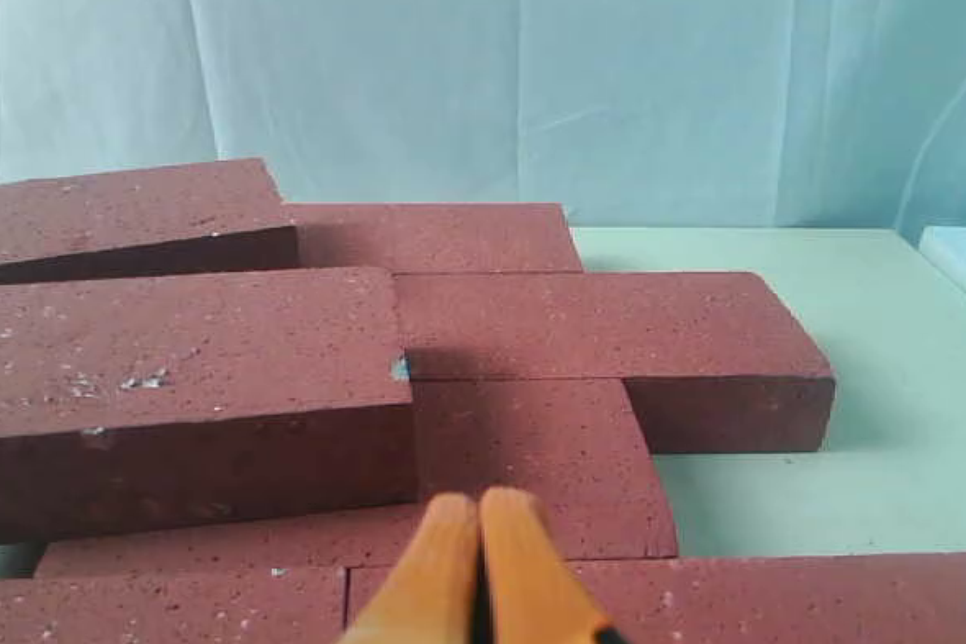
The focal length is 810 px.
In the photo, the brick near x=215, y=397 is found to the left of the gripper.
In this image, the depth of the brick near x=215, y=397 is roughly thirty centimetres.
